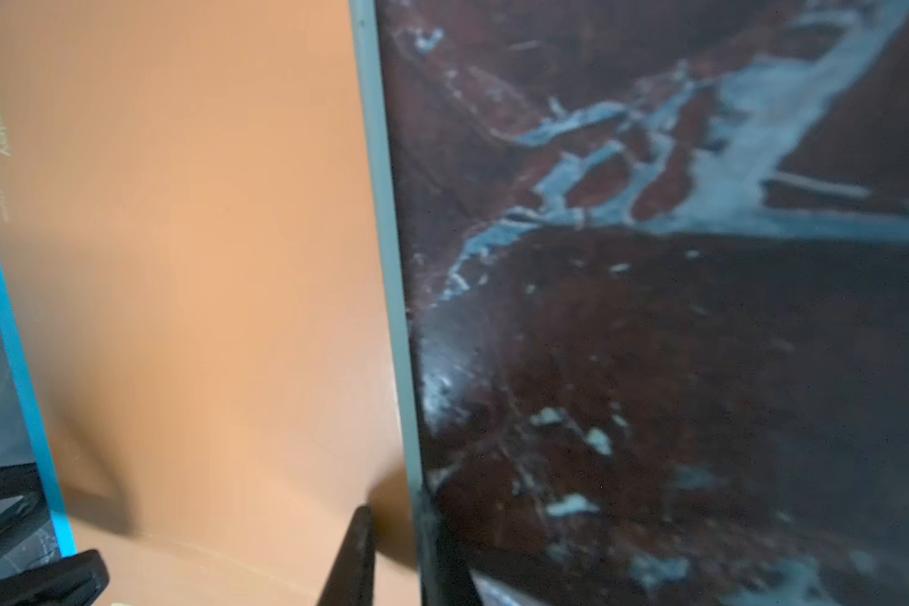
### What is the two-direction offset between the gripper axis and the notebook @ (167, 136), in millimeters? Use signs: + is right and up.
(-56, 75)

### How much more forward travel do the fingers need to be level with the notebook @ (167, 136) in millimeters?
42

